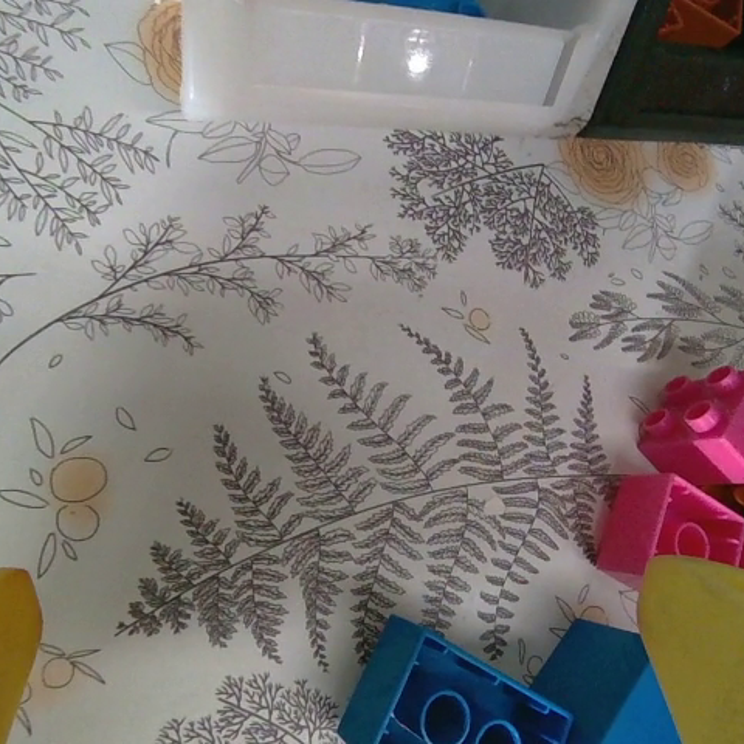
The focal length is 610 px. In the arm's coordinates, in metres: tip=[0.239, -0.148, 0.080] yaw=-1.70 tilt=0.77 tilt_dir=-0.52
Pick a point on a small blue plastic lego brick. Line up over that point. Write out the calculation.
Small blue plastic lego brick: at (422, 693)
Spot straight below the gripper: (246, 569)
Gap right in the picture ≈ 0.039 m
Gap up in the picture ≈ -0.029 m
Picture right, in the arm's axes = (cos(yaw), sin(yaw)) = (cos(-1.70), sin(-1.70)) = (-0.129, -0.992)
Picture up, in the arm's axes = (-sin(yaw), cos(yaw)) = (0.992, -0.129)
Move = gap right × picture right + gap up × picture up = 0.039 × (-0.129, -0.992) + (-0.029) × (0.992, -0.129) = (-0.034, -0.035) m
Target = tip + move = (0.239, -0.148) + (-0.034, -0.035) = (0.205, -0.183) m
Distance to move = √((-0.034)² + (-0.035)²) = 0.049 m
Lined up before the move (within 0.02 m)? 0.049 ≥ 0.02, so no
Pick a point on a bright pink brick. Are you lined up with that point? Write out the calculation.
Bright pink brick: at (718, 430)
Spot straight below the gripper: (246, 569)
Gap right in the picture ≈ 0.133 m
Gap up in the picture ≈ 0.036 m
Picture right, in the arm's axes = (cos(yaw), sin(yaw)) = (cos(-1.70), sin(-1.70)) = (-0.129, -0.992)
Picture up, in the arm's axes = (-sin(yaw), cos(yaw)) = (0.992, -0.129)
Move = gap right × picture right + gap up × picture up = 0.133 × (-0.129, -0.992) + 0.036 × (0.992, -0.129) = (0.019, -0.137) m
Target = tip + move = (0.239, -0.148) + (0.019, -0.137) = (0.258, -0.285) m
Distance to move = √(0.019² + (-0.137)²) = 0.138 m
Lined up (within 0.02 m)? 0.138 ≥ 0.02, so no
